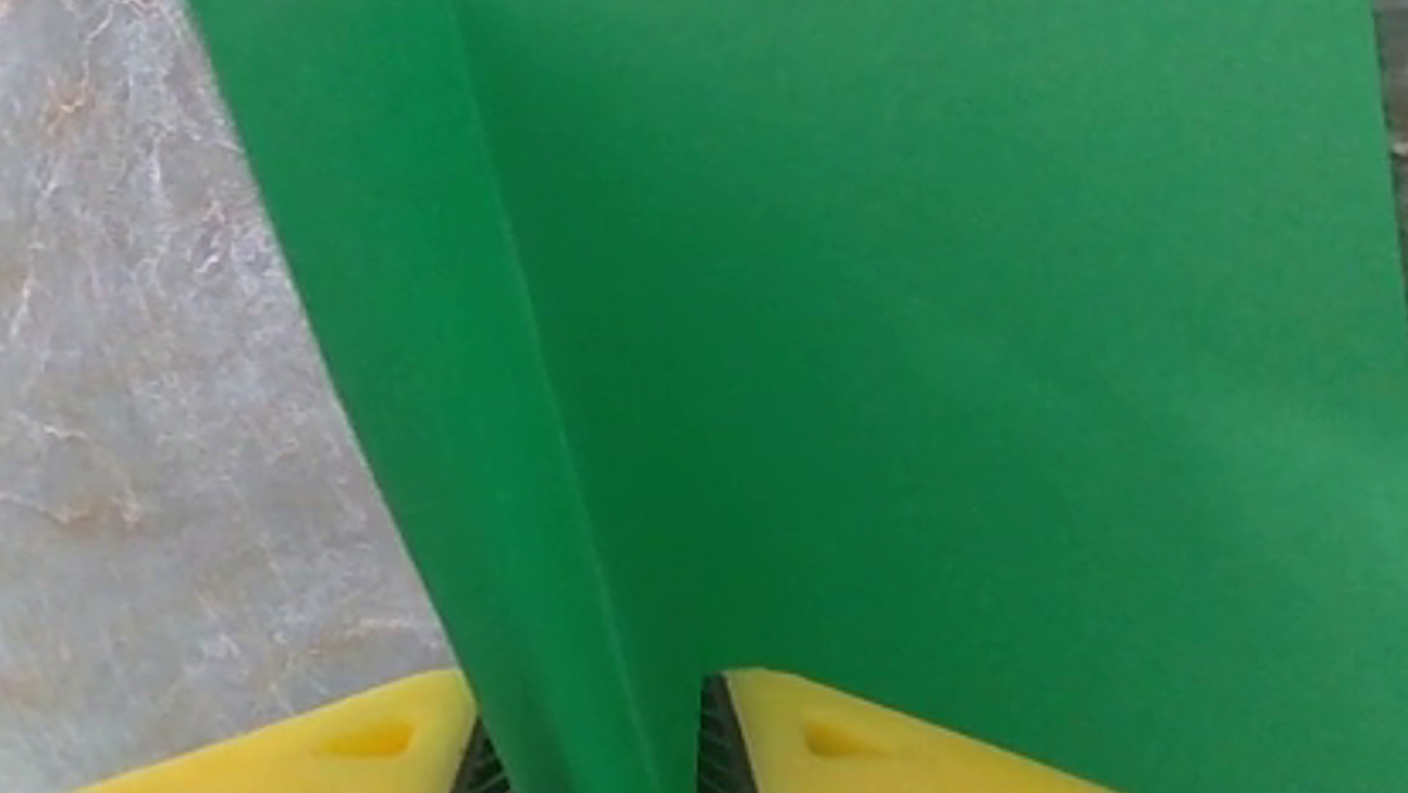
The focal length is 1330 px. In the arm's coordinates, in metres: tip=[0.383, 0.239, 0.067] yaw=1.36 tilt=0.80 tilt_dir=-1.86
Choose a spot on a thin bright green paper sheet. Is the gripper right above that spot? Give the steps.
Thin bright green paper sheet: pixel (845, 267)
Going straight down, the gripper lands at: (939, 488)
Gap right in the picture ~ -0.011 m
Gap up in the picture ~ 0.019 m
Picture right, in the arm's axes = (cos(yaw), sin(yaw)) = (cos(1.36), sin(1.36)) = (0.209, 0.978)
Picture up, in the arm's axes = (-sin(yaw), cos(yaw)) = (-0.978, 0.209)
Move = gap right * picture right + gap up * picture up = -0.011 * (0.209, 0.978) + 0.019 * (-0.978, 0.209) = (-0.021, -0.007) m
Target = tip + move = (0.383, 0.239) + (-0.021, -0.007) = (0.362, 0.232) m
Length of the move = sqrt((-0.021)**2 + (-0.007)**2) = 0.022 m
Lined up (within 0.02 m)? 0.022 >= 0.02, so no
